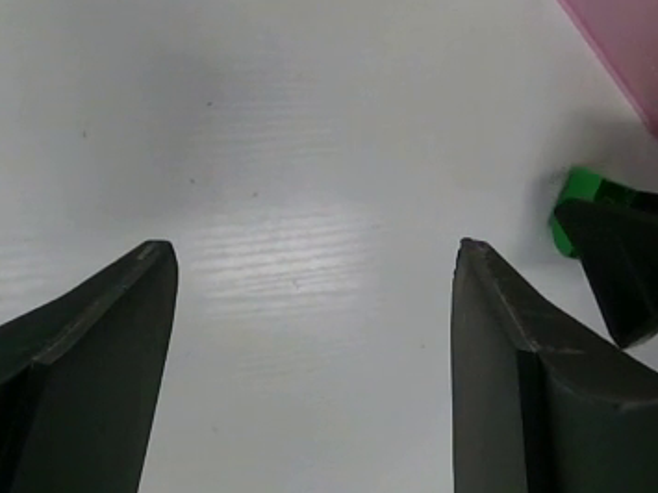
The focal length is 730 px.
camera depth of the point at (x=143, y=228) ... 11.9 in
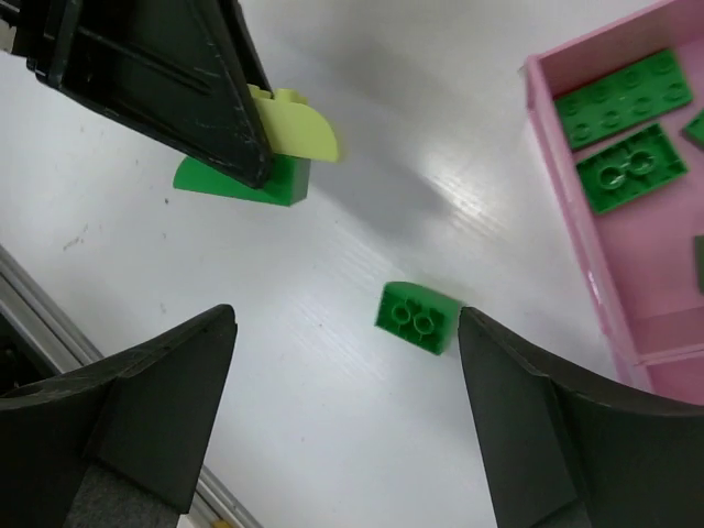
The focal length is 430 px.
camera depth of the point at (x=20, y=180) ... 17.2 in
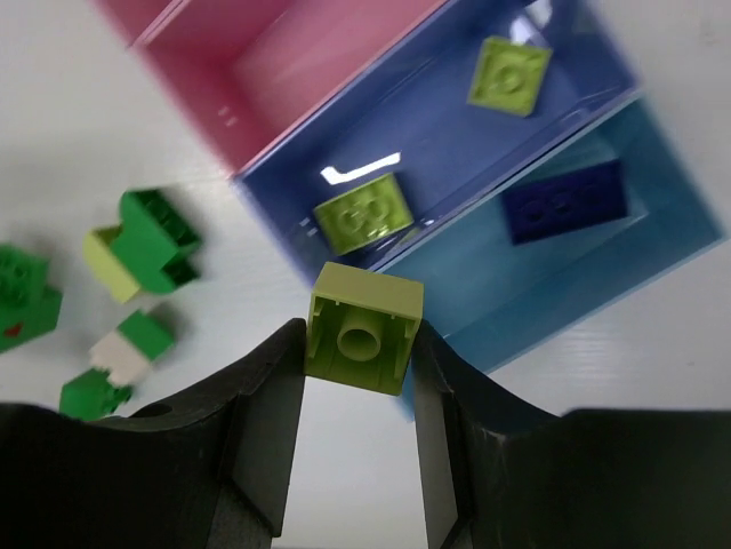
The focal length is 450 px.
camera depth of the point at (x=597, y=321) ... 10.9 in
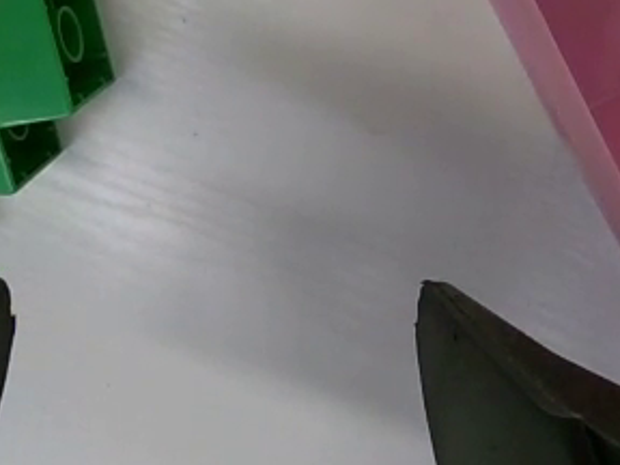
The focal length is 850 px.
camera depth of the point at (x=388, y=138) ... 8.3 in
